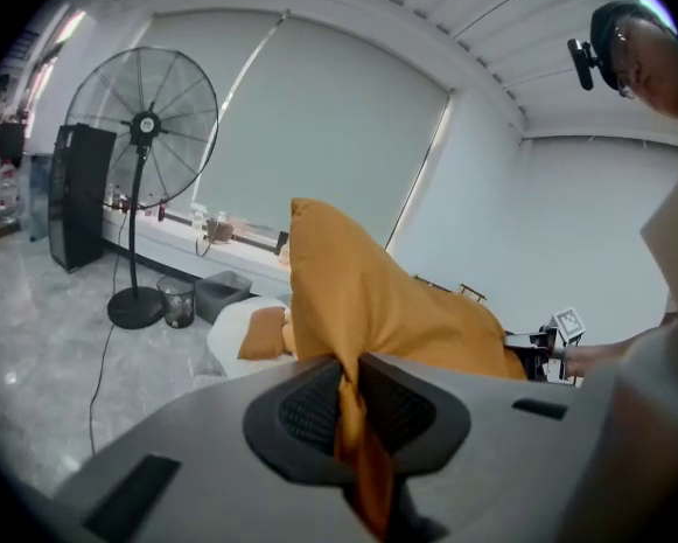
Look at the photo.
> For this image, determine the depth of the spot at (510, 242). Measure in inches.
53.4 in
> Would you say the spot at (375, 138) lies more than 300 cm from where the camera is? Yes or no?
no
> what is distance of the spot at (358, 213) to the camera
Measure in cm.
144.6 cm
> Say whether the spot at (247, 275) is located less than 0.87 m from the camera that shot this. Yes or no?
no
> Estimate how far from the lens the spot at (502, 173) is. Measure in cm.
129.8 cm
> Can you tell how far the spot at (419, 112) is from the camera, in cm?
115.3 cm
